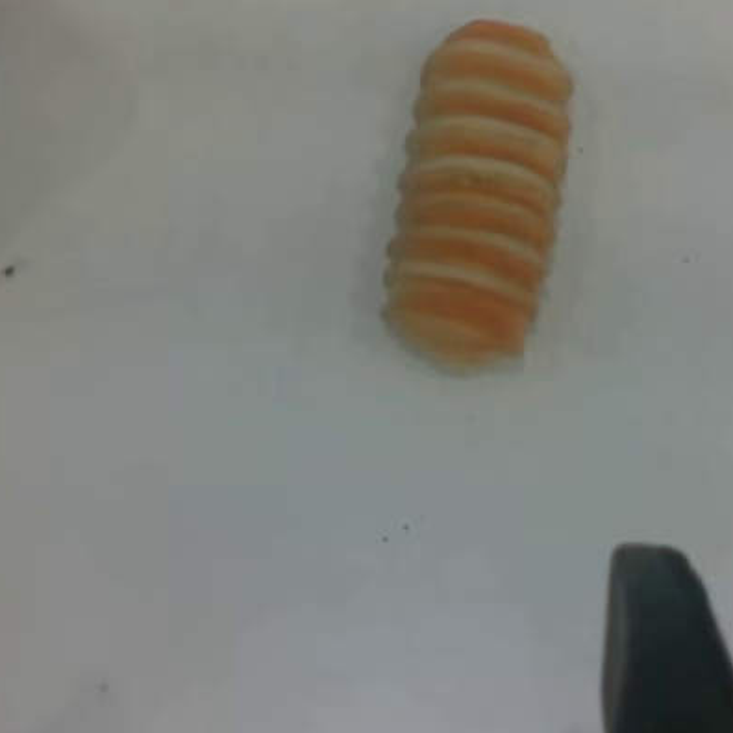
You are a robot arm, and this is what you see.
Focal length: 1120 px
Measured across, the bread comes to 6.2 cm.
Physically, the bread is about 14.2 cm in length.
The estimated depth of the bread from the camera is 42.2 cm.
